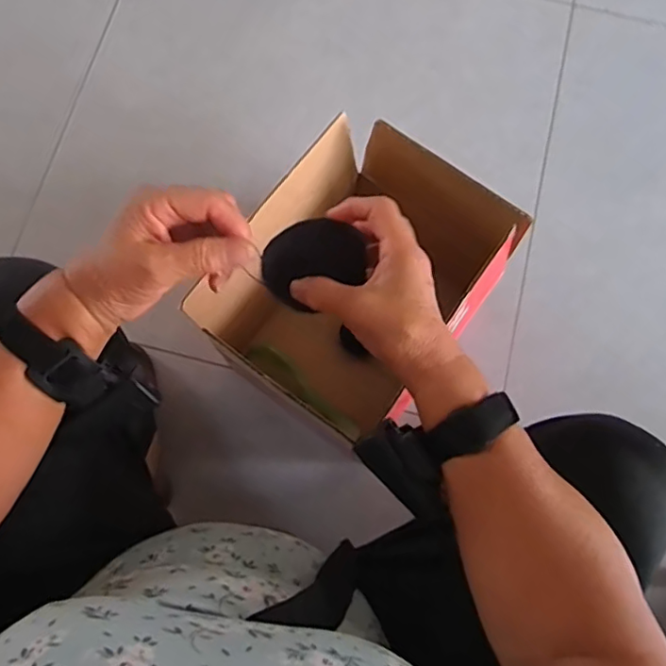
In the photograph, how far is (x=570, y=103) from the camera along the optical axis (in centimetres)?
104.8

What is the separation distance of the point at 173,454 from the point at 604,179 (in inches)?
33.33

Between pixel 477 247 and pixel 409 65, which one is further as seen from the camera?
pixel 409 65

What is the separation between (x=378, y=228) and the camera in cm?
40.6

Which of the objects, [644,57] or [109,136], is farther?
[644,57]

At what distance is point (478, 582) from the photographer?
15.09 inches

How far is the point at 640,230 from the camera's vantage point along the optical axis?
94.5 cm

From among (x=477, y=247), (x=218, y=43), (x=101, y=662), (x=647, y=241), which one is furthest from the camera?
(x=218, y=43)

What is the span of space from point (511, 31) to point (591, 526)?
0.930m

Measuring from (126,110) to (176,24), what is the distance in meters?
0.194

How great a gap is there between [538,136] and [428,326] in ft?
2.445

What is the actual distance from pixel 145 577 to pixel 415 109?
2.843ft

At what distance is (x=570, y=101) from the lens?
3.441ft

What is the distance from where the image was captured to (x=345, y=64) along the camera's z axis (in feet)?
3.383

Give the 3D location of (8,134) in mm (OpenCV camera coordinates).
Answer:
(-596, -364, 1070)

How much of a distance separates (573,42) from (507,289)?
0.512 metres

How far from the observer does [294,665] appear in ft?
0.908

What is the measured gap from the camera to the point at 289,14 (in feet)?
3.492

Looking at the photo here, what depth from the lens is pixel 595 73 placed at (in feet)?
3.490

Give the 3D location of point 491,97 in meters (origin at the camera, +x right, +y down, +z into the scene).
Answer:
(0.270, -0.402, 0.995)

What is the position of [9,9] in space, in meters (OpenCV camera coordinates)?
(-0.574, -0.574, 1.036)

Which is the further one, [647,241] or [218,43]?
[218,43]

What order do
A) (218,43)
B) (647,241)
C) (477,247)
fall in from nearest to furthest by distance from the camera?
1. (477,247)
2. (647,241)
3. (218,43)
